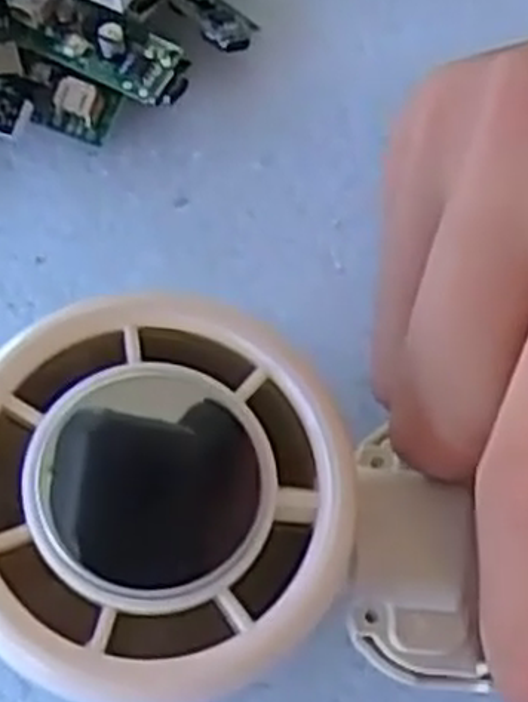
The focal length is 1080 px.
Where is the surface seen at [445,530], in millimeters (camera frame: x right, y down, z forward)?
(27, 27, 163)

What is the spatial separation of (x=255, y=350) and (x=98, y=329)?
0.071 ft

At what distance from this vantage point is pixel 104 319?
0.15m

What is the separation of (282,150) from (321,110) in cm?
1.3

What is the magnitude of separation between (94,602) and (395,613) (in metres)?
0.05

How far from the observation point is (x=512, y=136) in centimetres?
14.9

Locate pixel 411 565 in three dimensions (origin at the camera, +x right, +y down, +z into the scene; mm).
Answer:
(22, 32, 159)

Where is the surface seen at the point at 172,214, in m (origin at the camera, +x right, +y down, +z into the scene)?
(-0.018, -0.027, 0.215)

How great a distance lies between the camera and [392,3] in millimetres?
234

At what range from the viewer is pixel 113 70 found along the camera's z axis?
21.6cm

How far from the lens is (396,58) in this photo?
0.748 feet

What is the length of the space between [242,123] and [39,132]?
0.137 ft

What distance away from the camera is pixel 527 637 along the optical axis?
0.14 m

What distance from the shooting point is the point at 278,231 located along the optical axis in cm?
21.3

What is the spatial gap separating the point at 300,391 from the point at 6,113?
10.0 cm

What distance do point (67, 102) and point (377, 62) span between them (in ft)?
0.21

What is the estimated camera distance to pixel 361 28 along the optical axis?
231 mm

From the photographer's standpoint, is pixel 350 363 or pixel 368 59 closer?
pixel 350 363

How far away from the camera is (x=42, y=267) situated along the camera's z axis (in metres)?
0.21
